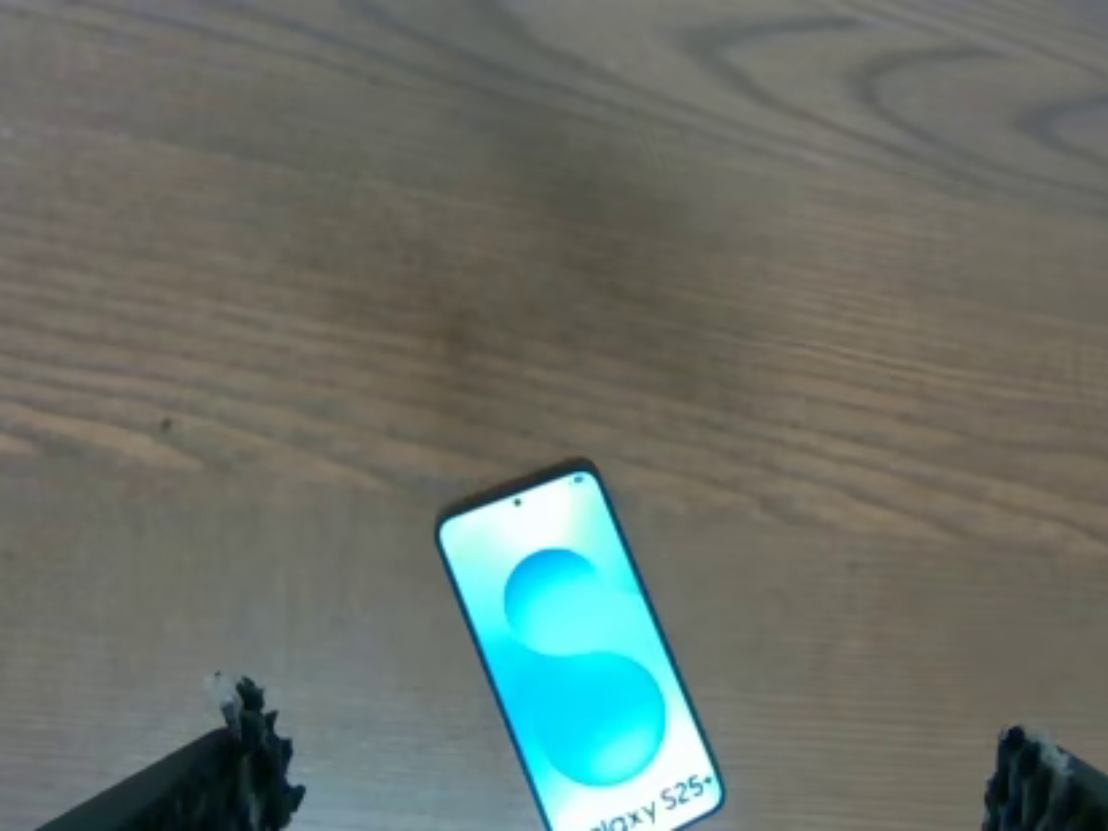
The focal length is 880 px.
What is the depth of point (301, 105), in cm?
39.7
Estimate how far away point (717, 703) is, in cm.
38.6
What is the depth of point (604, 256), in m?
0.417
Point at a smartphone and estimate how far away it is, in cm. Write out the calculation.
Position in the image: (594, 700)
Edge pixels: (496, 698), (661, 632)
Apparent span = sqrt((661 - 496)^2 + (698 - 632)^2) = 178 px
Real span: about 7.4 cm
Distance = focal length * real span / apparent span = 880 * 7.4 / 178 = 36.6 cm
